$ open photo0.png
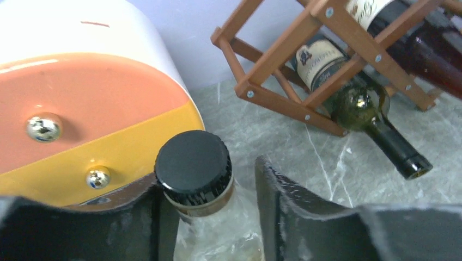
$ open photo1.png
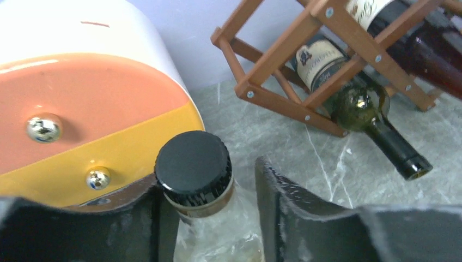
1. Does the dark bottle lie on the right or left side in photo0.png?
right
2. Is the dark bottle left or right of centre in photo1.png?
right
